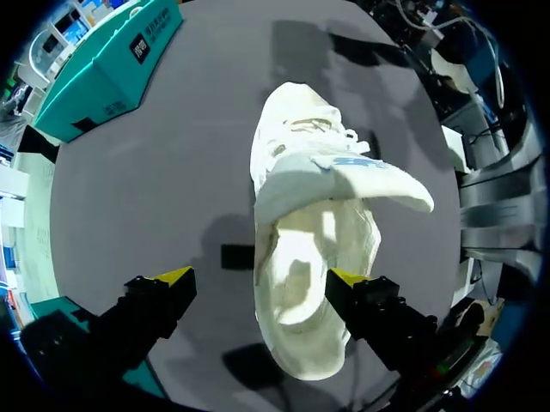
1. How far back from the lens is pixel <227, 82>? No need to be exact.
Looks like 23 centimetres.
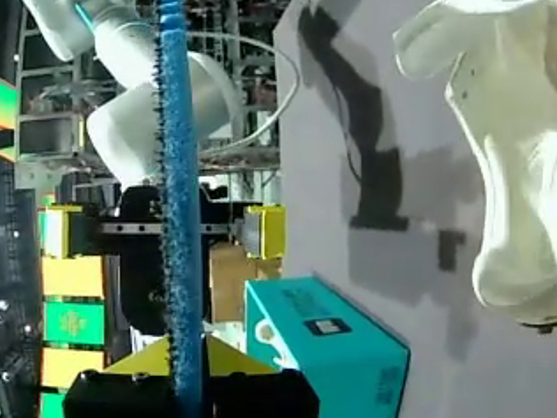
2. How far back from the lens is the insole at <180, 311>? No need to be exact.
Looks like 8 centimetres.
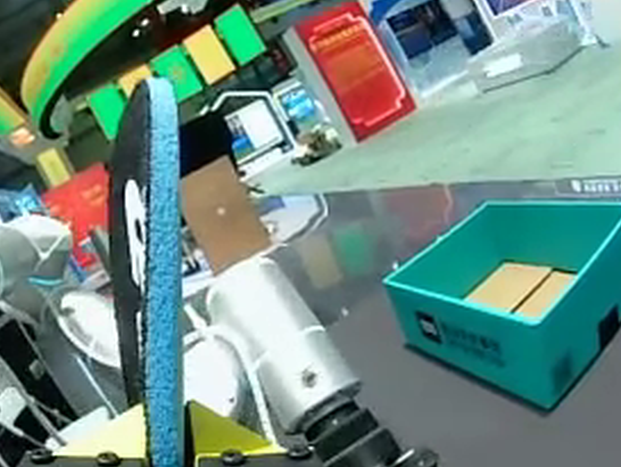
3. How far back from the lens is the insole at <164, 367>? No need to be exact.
Looks like 9 centimetres.
